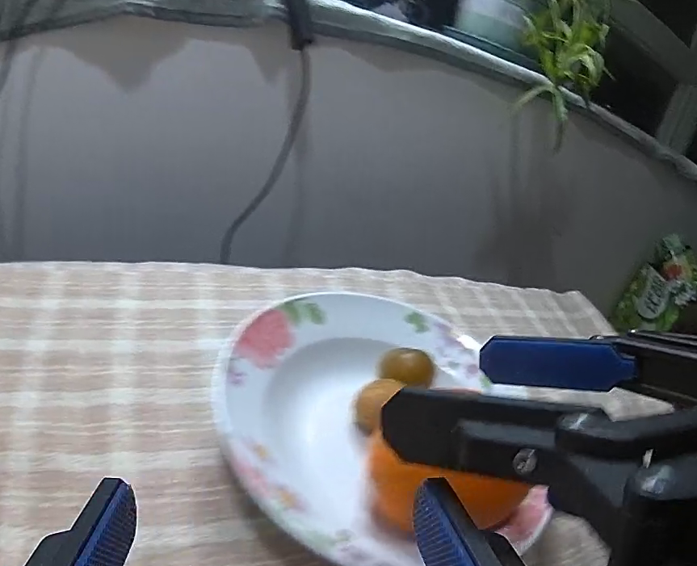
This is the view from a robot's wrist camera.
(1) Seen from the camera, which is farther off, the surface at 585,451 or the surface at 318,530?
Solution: the surface at 318,530
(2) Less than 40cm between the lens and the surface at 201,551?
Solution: yes
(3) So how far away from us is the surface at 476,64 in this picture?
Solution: 47.5cm
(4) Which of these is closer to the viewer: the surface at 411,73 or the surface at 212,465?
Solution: the surface at 212,465
